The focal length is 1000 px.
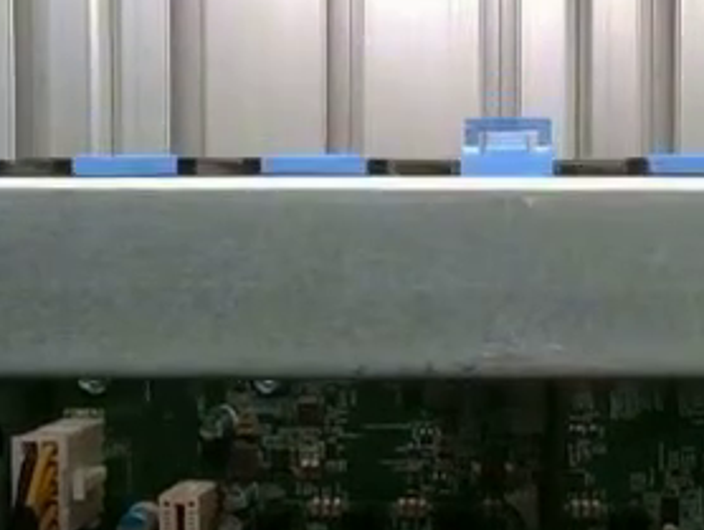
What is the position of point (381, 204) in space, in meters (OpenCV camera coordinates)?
(0.003, -0.005, 0.084)

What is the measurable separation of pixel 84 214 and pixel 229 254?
13 mm

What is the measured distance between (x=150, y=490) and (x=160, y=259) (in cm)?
16.9

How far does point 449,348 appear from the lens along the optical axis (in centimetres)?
8.4

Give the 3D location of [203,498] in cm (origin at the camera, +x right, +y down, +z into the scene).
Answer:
(-3.3, 5.3, 23.3)

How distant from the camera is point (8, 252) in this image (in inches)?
3.54

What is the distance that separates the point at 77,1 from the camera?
263 mm

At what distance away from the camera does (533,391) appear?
23.0 cm

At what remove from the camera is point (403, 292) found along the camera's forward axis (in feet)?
0.277

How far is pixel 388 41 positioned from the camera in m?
0.250

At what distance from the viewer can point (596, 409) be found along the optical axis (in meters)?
0.228

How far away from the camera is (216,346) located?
0.286 feet

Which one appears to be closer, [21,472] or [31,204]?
[31,204]

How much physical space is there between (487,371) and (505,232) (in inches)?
0.47

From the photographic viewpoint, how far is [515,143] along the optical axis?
12.1 centimetres

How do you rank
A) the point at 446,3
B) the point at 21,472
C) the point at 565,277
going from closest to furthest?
the point at 565,277, the point at 21,472, the point at 446,3

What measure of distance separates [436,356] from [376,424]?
15.5 cm

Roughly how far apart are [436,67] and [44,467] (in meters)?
0.128

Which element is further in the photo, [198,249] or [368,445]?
[368,445]

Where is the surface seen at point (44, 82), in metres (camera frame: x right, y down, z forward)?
(-0.075, -0.045, 0.264)

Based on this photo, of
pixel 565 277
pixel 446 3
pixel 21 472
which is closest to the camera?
pixel 565 277

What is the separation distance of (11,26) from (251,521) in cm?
13.6

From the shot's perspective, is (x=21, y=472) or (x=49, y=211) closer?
(x=49, y=211)
